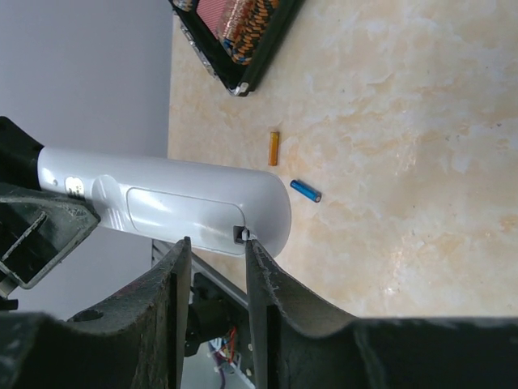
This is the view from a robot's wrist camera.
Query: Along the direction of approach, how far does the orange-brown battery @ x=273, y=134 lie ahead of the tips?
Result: 267 mm
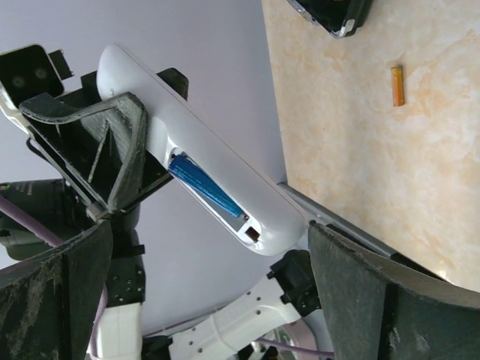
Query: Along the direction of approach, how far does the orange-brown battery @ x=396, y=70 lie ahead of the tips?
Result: 239 mm
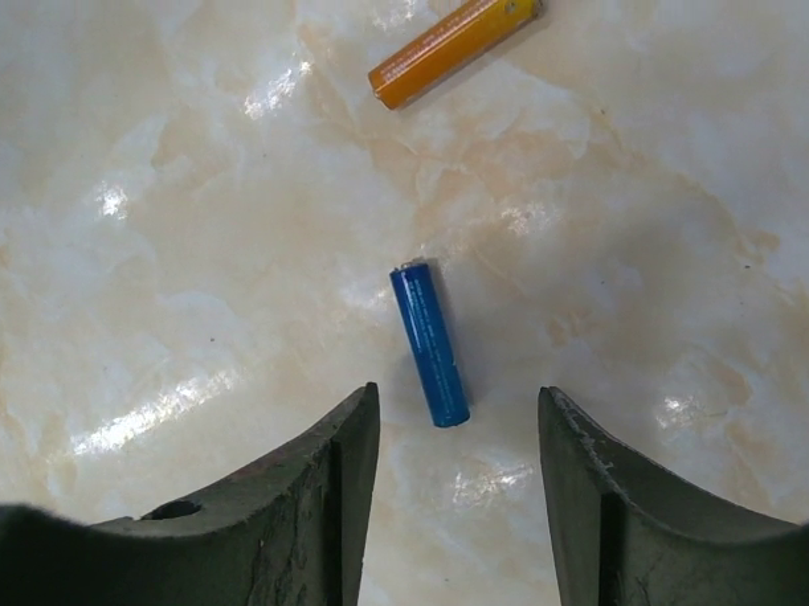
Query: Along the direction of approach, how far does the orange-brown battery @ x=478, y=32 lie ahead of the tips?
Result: 53 mm
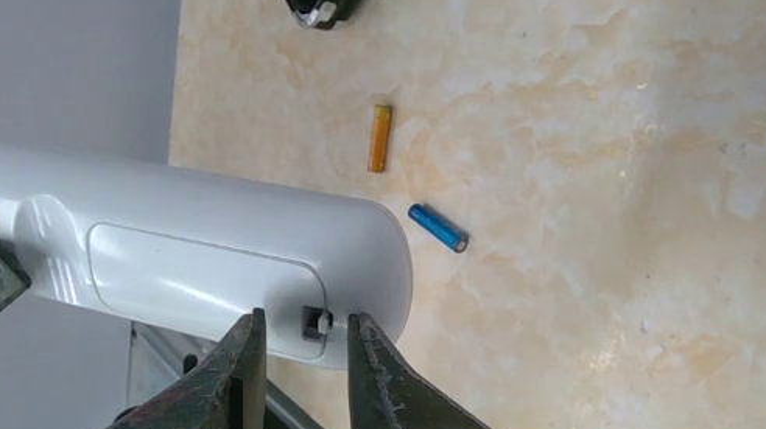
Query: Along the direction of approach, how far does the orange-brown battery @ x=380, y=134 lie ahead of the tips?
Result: 246 mm
